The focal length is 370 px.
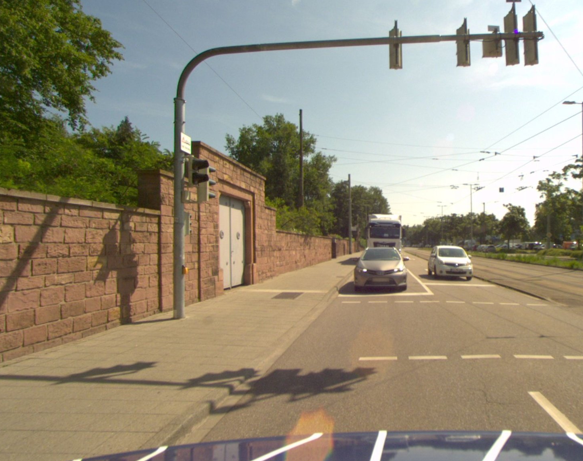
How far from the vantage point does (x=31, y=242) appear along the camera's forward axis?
588 centimetres

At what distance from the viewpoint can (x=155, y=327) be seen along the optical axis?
7211mm

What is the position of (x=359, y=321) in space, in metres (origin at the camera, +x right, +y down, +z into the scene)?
(1.49, 1.96, 7.66)

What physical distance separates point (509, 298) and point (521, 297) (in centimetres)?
60

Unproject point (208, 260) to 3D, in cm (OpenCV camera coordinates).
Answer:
(-195, 79, 1023)

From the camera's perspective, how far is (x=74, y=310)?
6478 mm

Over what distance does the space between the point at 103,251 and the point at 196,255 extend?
112 inches

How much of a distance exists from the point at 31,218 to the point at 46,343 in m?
1.71

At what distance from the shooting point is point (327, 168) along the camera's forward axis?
180 ft

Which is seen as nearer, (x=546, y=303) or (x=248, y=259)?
(x=546, y=303)

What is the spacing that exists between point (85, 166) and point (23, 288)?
3458 mm

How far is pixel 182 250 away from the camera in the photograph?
919 centimetres

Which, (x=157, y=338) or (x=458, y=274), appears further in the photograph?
(x=458, y=274)

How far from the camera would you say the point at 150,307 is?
8053 mm

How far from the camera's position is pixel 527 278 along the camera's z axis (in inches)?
608

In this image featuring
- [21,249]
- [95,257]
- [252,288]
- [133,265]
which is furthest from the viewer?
[252,288]

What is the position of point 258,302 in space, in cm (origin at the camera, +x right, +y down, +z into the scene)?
(-74, 196, 1027)

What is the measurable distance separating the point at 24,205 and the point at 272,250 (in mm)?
10109

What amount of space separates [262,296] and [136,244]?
4399 millimetres

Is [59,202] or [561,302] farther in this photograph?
[561,302]

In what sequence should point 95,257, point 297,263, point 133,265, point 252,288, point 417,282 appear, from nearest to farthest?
point 95,257, point 133,265, point 252,288, point 417,282, point 297,263

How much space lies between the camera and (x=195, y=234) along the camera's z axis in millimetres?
9695

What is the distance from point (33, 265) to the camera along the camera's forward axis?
19.2ft
